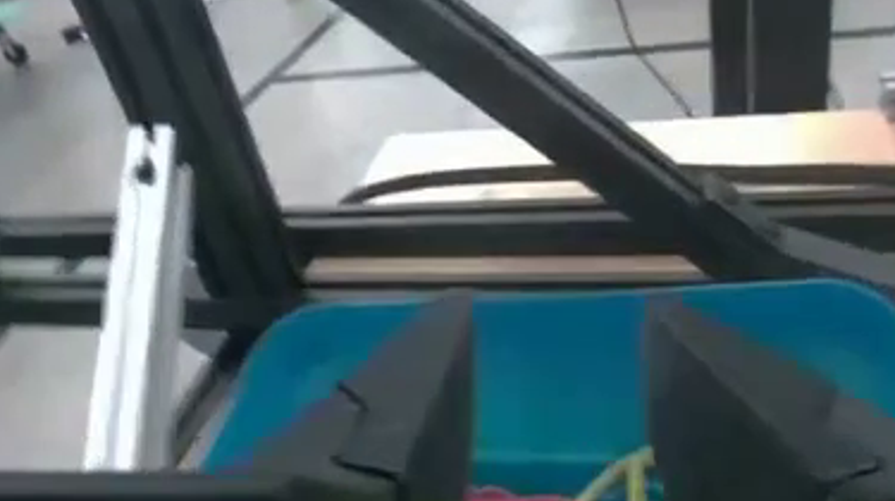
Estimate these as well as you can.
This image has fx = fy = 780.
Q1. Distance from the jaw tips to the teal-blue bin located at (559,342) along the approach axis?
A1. 11.1 cm

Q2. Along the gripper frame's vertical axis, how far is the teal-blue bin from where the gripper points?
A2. 7.5 cm down

